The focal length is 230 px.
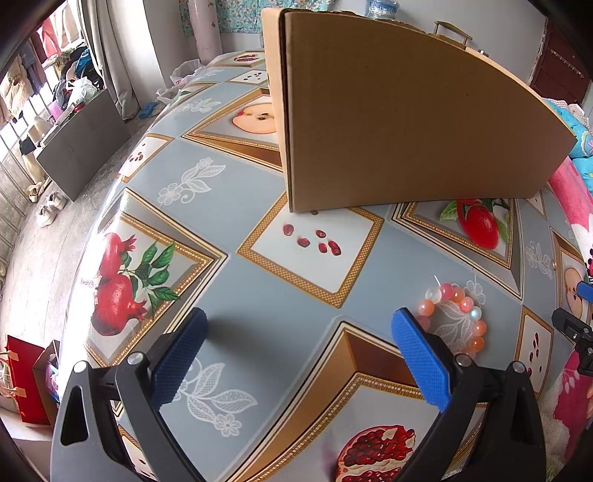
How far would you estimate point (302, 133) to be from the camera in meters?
0.088

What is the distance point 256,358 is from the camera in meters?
0.104

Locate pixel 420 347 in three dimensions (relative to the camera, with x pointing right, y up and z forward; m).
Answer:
(0.050, -0.039, 0.076)

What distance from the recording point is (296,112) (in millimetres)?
78

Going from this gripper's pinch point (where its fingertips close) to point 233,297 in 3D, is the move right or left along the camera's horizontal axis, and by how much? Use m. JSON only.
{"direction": "left", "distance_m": 0.034}

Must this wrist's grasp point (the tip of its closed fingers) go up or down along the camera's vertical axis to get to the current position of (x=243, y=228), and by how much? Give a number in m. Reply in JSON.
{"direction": "up", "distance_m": 0.048}

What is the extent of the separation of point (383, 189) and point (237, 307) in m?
0.108

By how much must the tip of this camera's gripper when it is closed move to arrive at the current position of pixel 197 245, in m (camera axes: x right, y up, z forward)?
(-0.062, 0.038, 0.003)

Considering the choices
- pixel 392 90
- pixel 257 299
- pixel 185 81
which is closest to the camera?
pixel 392 90

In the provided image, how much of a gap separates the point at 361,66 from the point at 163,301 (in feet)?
0.498

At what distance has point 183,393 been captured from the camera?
0.093 meters

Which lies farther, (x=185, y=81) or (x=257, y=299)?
(x=185, y=81)

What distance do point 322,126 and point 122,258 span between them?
0.154m

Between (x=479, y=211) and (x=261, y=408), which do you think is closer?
(x=261, y=408)

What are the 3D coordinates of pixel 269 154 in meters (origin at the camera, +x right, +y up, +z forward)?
(-0.022, 0.077, 0.171)

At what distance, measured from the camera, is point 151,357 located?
0.065 meters

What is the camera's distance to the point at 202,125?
0.198 metres

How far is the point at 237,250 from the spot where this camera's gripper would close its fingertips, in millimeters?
49

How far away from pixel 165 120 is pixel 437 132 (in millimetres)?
282

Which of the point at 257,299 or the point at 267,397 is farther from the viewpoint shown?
the point at 257,299

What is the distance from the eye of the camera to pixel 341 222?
13.9cm

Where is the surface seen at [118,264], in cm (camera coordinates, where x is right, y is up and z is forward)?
(-12.8, -1.0, 12.6)

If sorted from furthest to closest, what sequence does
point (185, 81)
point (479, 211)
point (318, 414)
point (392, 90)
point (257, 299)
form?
point (185, 81) > point (479, 211) > point (257, 299) > point (318, 414) > point (392, 90)

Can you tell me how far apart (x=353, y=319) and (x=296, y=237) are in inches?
2.24

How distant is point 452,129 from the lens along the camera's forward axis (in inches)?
3.34

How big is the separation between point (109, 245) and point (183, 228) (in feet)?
0.233

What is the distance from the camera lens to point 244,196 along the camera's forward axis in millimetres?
151
